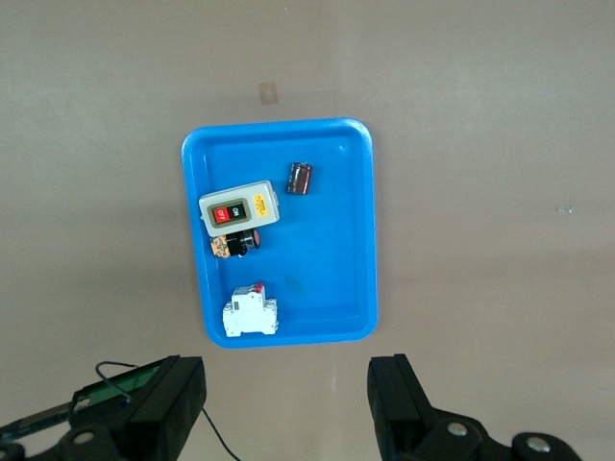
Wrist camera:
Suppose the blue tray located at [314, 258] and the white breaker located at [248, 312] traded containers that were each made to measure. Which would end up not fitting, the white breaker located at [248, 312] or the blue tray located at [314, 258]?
the blue tray

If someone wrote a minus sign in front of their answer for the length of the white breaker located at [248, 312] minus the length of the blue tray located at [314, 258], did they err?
no

